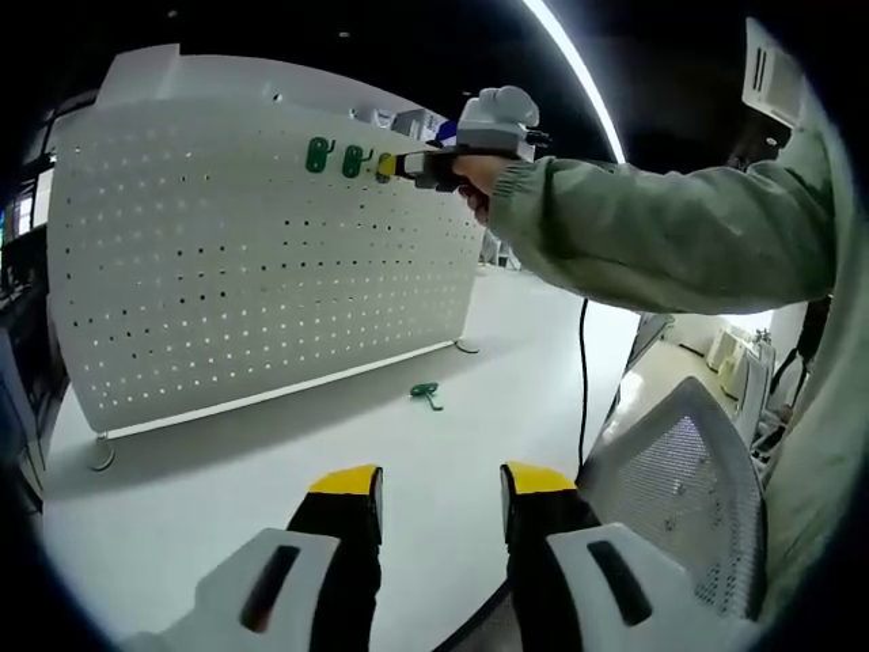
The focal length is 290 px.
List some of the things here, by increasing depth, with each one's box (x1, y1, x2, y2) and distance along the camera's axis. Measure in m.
1. green hook: [306, 137, 335, 174], 0.266 m
2. green hook: [342, 145, 373, 178], 0.304 m
3. green hook: [410, 383, 444, 412], 0.425 m

